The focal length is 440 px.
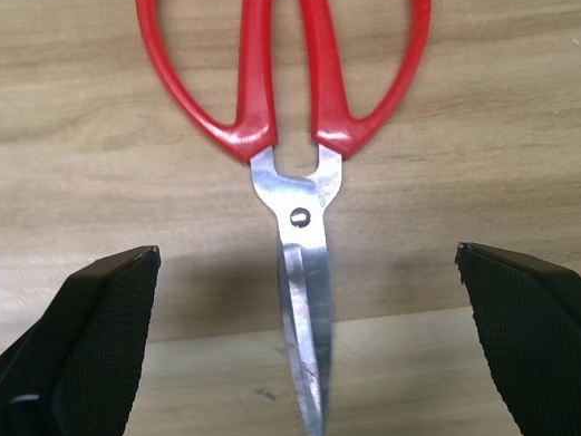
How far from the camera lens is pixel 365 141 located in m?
0.135

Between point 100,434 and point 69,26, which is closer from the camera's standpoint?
point 100,434

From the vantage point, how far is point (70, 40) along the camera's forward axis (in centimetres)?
13.8

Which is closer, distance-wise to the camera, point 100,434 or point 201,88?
point 100,434

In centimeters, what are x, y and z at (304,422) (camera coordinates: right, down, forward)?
(0.4, 6.2, 13.2)

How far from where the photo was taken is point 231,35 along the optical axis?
0.141 metres

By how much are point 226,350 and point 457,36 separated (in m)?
0.125

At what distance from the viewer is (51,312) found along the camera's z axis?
0.218 ft

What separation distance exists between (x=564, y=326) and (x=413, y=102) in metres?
0.090

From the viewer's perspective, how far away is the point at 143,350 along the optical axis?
9.0 cm

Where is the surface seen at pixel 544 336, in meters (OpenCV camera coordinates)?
(0.042, 0.020, 0.073)

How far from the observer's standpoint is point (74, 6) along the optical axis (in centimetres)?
13.9

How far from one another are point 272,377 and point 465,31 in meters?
0.127

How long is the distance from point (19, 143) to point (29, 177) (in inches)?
0.46

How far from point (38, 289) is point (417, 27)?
0.142 m

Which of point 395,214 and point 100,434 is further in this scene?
point 395,214

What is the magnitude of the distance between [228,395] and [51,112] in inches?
4.08

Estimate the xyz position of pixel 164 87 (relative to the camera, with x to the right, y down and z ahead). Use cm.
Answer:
(-4.0, -4.1, 13.8)

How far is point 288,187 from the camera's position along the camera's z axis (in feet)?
0.436

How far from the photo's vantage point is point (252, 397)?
5.21 inches

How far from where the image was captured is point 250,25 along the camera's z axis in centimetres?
13.3
